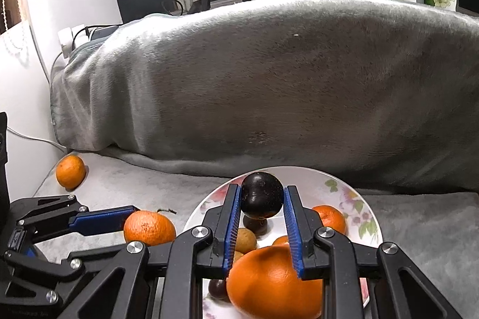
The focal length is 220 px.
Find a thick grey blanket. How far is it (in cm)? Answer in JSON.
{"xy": [293, 84], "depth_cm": 17.2}
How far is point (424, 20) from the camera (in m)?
0.105
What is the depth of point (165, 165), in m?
0.305
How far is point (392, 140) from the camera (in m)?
0.171
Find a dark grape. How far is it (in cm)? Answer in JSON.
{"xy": [218, 288], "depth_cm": 13.5}
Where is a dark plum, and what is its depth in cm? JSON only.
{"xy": [262, 200], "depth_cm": 11.1}
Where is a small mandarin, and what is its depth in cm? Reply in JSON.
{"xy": [330, 217], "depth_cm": 16.3}
